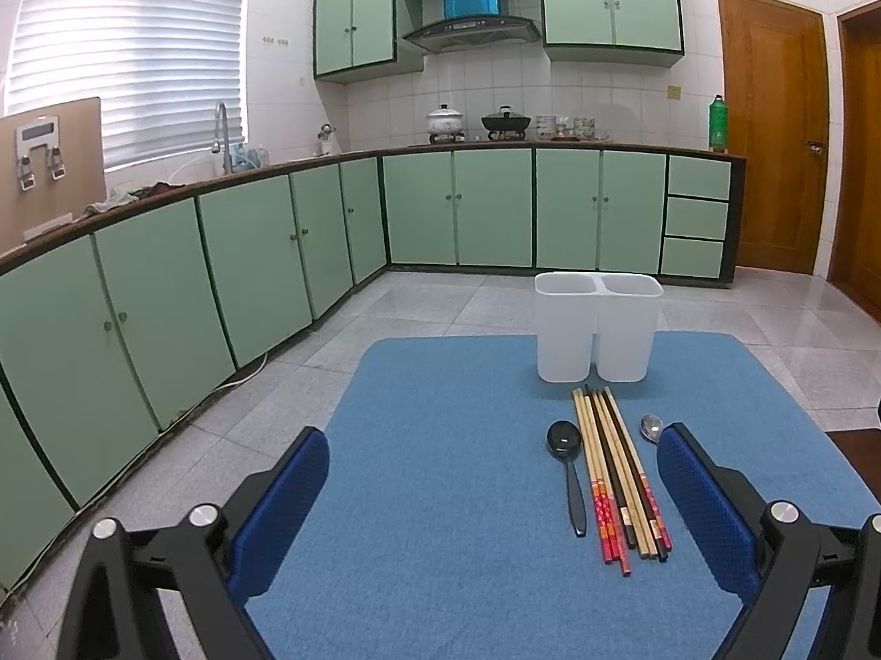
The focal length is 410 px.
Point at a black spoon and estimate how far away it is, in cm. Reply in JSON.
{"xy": [565, 438], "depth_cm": 39.4}
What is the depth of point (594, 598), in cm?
23.5
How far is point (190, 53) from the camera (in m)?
1.291
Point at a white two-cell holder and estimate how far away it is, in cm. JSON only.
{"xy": [565, 306], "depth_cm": 44.9}
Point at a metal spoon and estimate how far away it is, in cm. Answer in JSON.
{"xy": [650, 423], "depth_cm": 41.1}
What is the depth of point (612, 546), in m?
0.274
